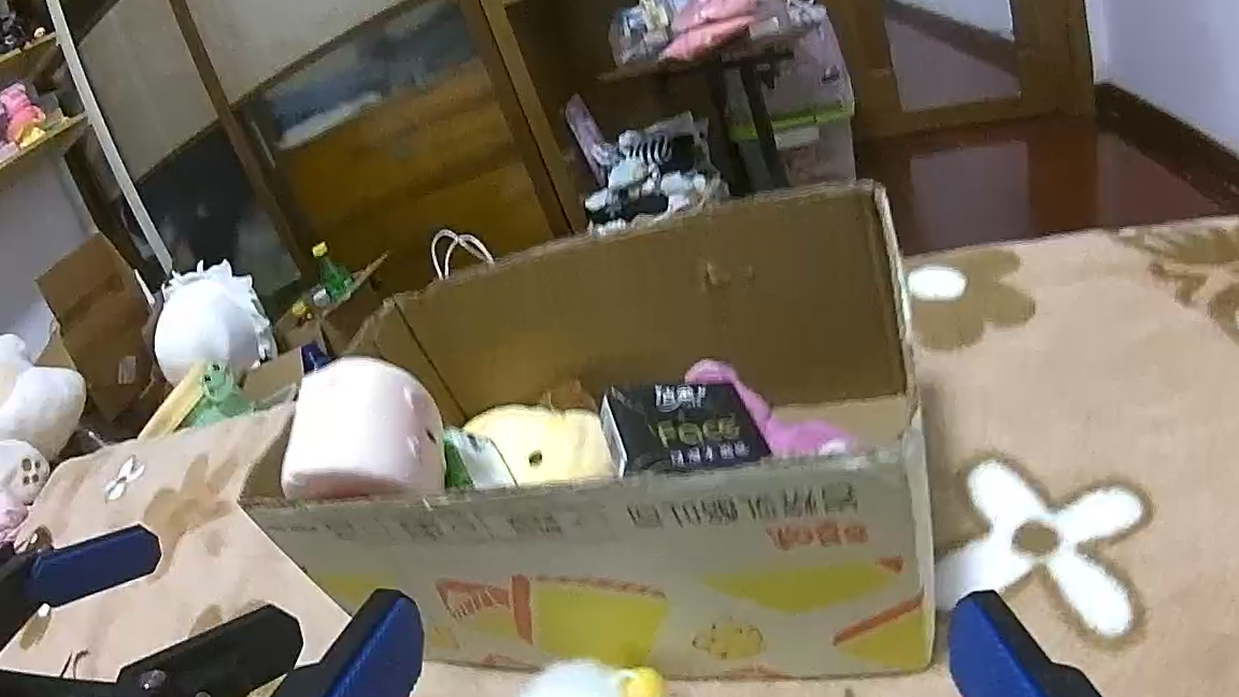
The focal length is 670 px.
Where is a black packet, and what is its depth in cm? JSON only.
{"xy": [689, 428], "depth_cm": 20.8}
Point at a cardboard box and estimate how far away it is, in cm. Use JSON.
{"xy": [646, 568], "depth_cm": 18.0}
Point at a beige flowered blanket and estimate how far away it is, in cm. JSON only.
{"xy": [1171, 557], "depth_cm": 18.6}
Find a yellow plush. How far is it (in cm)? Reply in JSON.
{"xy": [544, 444], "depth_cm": 27.4}
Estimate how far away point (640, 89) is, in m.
1.382
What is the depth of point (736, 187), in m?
1.472
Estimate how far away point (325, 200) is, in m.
1.388
